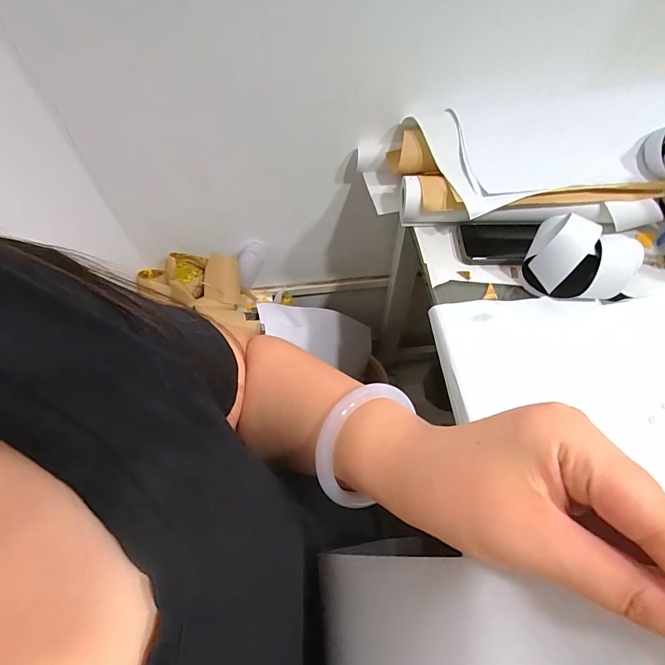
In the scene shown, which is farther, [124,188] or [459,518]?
[124,188]

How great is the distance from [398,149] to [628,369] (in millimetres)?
461

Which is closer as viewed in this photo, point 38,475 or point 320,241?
point 38,475

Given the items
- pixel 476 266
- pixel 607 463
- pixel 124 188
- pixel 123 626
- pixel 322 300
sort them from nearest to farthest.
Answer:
pixel 607 463 → pixel 123 626 → pixel 476 266 → pixel 124 188 → pixel 322 300

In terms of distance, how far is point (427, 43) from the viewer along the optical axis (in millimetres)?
484

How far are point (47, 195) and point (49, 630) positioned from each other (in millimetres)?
715

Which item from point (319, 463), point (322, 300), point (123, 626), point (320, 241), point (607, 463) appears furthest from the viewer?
point (322, 300)

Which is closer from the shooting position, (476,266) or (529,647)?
(529,647)

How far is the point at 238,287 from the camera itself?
0.886 m

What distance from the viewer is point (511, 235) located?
60.9 centimetres

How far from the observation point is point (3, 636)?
0.443 ft

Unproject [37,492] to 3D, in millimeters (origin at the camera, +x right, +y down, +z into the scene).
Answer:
(-116, 63, 153)

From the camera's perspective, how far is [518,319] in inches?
20.15

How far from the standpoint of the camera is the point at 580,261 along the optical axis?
466mm

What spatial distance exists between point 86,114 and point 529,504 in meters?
0.604

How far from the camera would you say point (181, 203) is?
0.679 meters

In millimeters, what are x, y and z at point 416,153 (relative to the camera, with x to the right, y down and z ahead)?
(131, -281, 592)

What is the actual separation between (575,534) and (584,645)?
0.169 ft

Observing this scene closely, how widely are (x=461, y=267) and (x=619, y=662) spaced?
1.558 feet

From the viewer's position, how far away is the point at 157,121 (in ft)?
1.457

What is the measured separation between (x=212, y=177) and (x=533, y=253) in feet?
1.637

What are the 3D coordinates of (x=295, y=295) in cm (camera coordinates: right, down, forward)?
(-9.7, -9.7, 99.7)

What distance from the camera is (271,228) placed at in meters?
0.815
